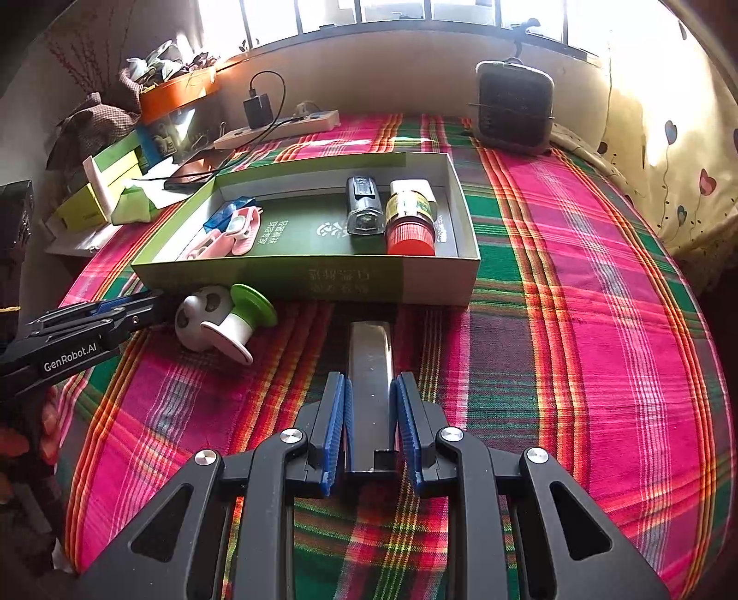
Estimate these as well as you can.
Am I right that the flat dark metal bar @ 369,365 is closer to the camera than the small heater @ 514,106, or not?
Yes
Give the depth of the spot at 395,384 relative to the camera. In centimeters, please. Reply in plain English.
The distance from the camera to the spot at 395,384 is 11.7 cm.
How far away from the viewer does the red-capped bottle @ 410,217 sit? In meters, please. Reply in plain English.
The distance between the lens and the red-capped bottle @ 410,217 is 0.158 m.
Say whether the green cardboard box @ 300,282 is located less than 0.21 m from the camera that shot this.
Yes
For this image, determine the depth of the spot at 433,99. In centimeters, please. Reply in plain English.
Relative to the camera, the spot at 433,99 sits at a depth of 44.3 cm.
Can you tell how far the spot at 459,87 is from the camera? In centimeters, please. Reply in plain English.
The spot at 459,87 appears at a camera distance of 40.9 cm.
